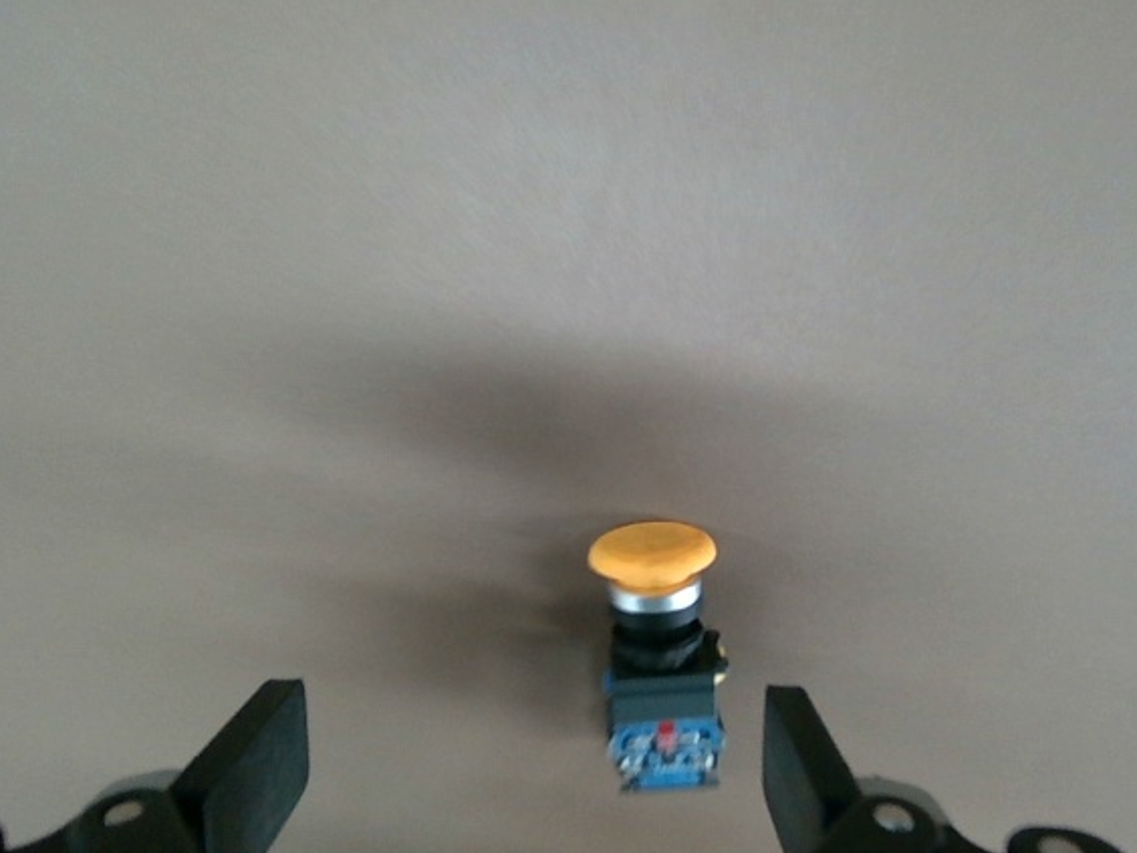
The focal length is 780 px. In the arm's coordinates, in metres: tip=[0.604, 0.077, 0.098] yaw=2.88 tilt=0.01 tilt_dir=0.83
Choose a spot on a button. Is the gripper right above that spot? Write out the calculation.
Button: pixel (654, 646)
Where the gripper would land: (560, 562)
Gap right in the picture ~ 0.029 m
Gap up in the picture ~ -0.019 m
Picture right, in the arm's axes = (cos(yaw), sin(yaw)) = (cos(2.88), sin(2.88)) = (-0.966, 0.259)
Picture up, in the arm's axes = (-sin(yaw), cos(yaw)) = (-0.259, -0.966)
Move = gap right * picture right + gap up * picture up = 0.029 * (-0.966, 0.259) + (-0.019) * (-0.259, -0.966) = (-0.023, 0.026) m
Target = tip + move = (0.604, 0.077) + (-0.023, 0.026) = (0.581, 0.103) m
Distance to move = sqrt((-0.023)**2 + 0.026**2) = 0.035 m
Lined up (within 0.02 m)? 0.035 >= 0.02, so no
